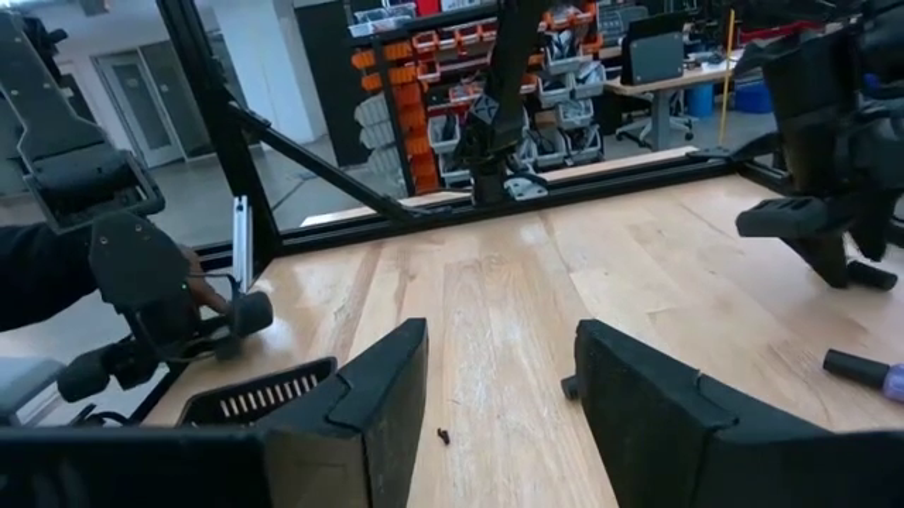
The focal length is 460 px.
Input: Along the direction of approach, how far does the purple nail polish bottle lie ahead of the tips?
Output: 5.7 inches
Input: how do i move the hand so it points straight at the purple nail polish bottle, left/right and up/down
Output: Right 10.1 inches / down 4.5 inches
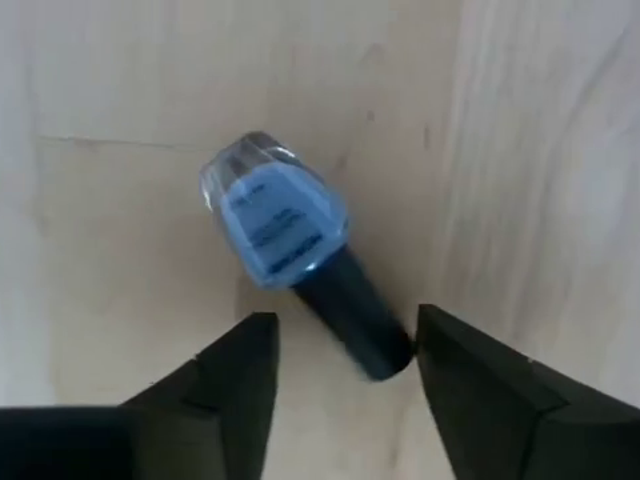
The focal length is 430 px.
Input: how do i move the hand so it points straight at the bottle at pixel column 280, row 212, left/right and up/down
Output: Left 0.6 inches / up 1.3 inches
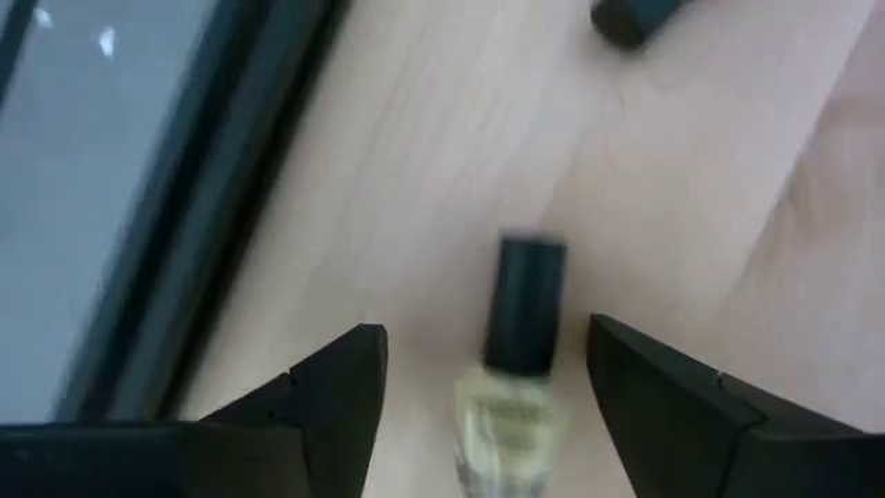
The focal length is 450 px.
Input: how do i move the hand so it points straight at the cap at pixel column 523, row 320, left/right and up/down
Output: Right 0.2 inches / up 0.5 inches
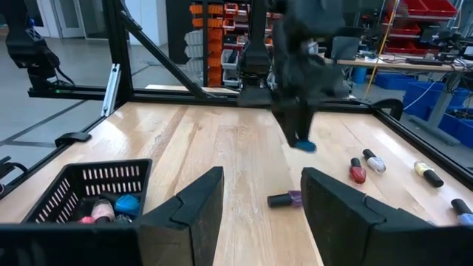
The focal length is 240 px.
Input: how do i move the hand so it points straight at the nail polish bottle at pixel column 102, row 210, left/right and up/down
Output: Left 7.1 inches / down 5.4 inches
